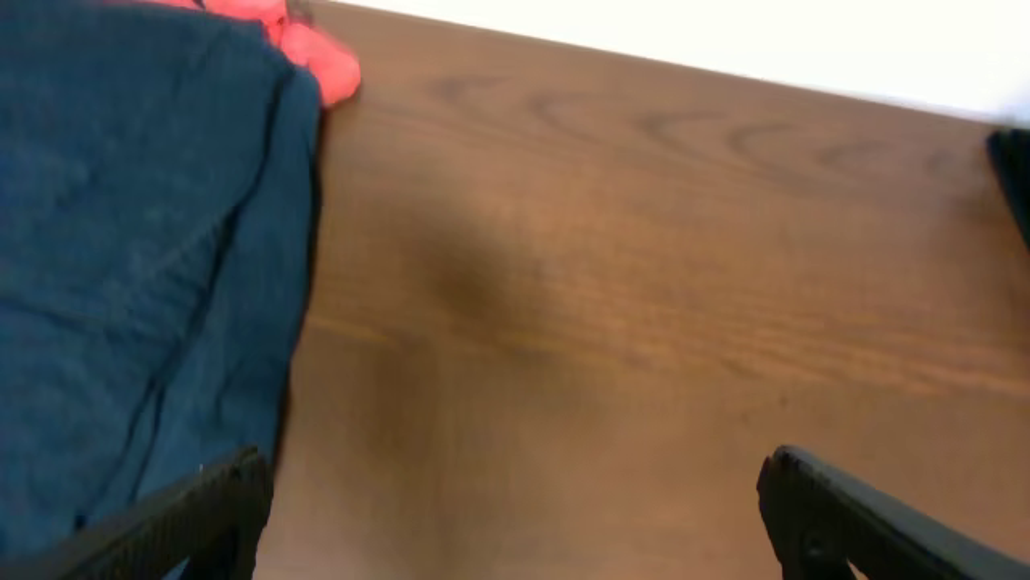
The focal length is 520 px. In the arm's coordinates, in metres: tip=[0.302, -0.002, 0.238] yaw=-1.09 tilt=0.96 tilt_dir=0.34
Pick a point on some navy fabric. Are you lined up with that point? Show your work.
Navy fabric: pixel (158, 110)
Spot straight below the gripper: (430, 541)
Offset right in the picture ≈ -0.208 m
Offset up in the picture ≈ 0.256 m
Picture right, in the arm's axes = (cos(yaw), sin(yaw)) = (cos(-1.09), sin(-1.09)) = (0.462, -0.887)
Picture up, in the arm's axes = (-sin(yaw), cos(yaw)) = (0.887, 0.462)
Move = offset right × picture right + offset up × picture up = -0.208 × (0.462, -0.887) + 0.256 × (0.887, 0.462) = (0.131, 0.303) m
Target = tip + move = (0.302, -0.002) + (0.131, 0.303) = (0.433, 0.301) m
Distance to move = √(0.131² + 0.303²) = 0.330 m
Lined up (within 0.02 m)? 0.330 ≥ 0.02, so no
